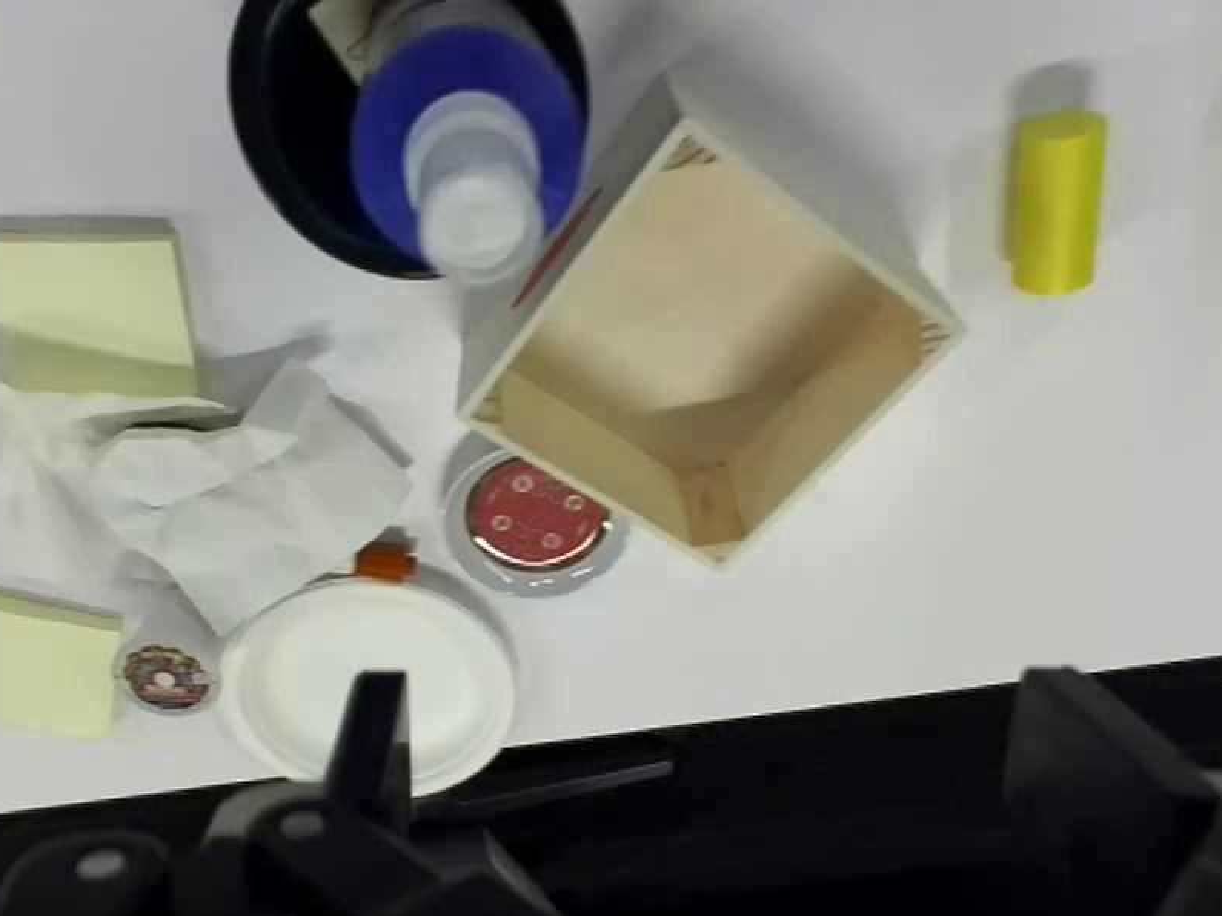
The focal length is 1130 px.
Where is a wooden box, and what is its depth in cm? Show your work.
Location: (723, 320)
Edge pixels: (591, 493), (840, 163)
Span in pixels = sqrt((840 - 591)^2 + (493 - 163)^2) = 413 px
Physical span: about 15.8 cm
Depth = focal length * physical span / span in pixels = 1130 * 15.8 / 413 = 43.2 cm
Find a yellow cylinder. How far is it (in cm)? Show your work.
Location: (1065, 136)
Edge pixels: (1047, 293), (1063, 111)
Span in pixels = sqrt((1063 - 1047)^2 + (293 - 111)^2) = 183 px
Physical span: about 6.5 cm
Depth = focal length * physical span / span in pixels = 1130 * 6.5 / 183 = 40.1 cm
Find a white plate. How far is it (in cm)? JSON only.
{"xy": [348, 627], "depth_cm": 56.5}
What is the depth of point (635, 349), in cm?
47.6
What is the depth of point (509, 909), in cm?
9.4
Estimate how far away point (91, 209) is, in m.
0.44
